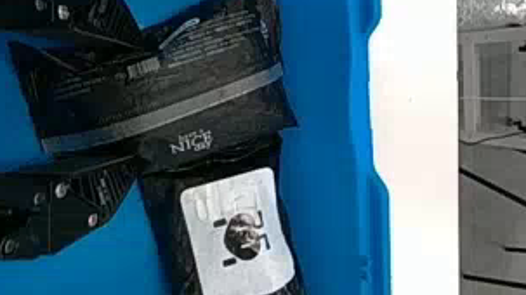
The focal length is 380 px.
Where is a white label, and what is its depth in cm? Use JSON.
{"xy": [245, 264], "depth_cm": 20.1}
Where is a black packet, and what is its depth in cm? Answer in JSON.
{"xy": [214, 209], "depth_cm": 20.0}
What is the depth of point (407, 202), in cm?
33.0
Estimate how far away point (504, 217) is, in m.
1.932
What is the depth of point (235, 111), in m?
0.195
